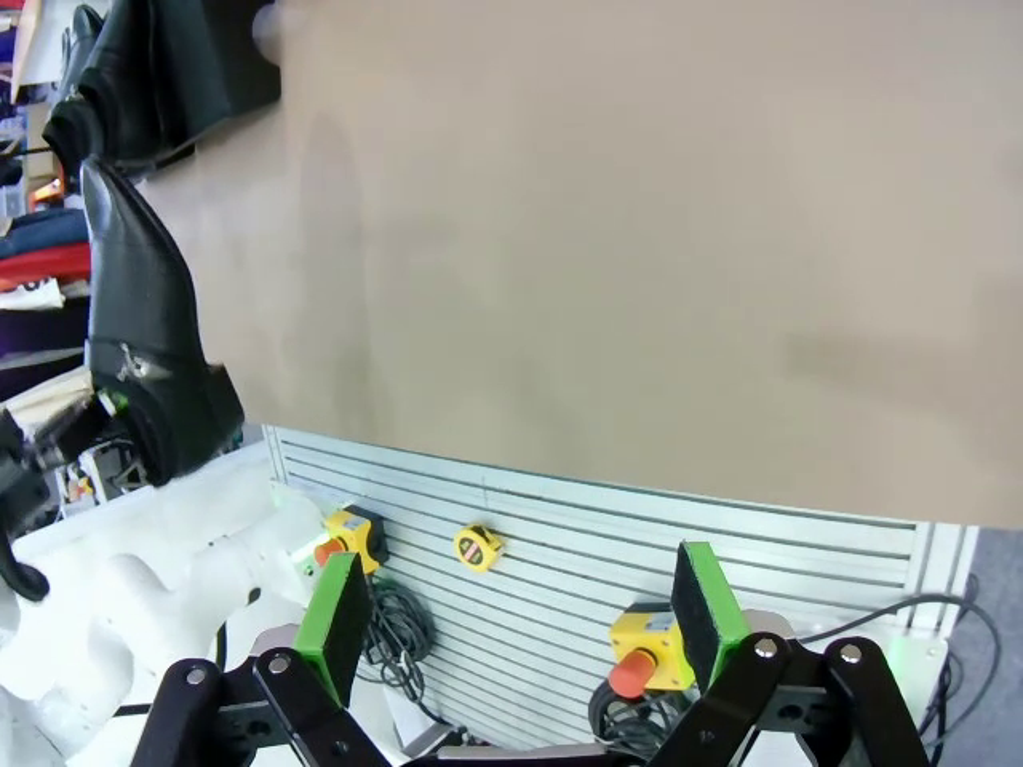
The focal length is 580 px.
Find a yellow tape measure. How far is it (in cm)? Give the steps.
Pixel: (477, 547)
Edges: (457, 533), (495, 560)
Size in the image = sqrt((495 - 457)**2 + (560 - 533)**2) = 47 px
Actual size ~ 5.9 cm
Distance = focal length * actual size / size in the image = 580 * 5.9 / 47 = 72.8 cm
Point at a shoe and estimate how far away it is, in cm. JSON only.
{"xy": [183, 414], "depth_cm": 40.1}
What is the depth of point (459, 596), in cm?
79.3
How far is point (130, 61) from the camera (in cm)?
45.7
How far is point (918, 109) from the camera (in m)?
0.225
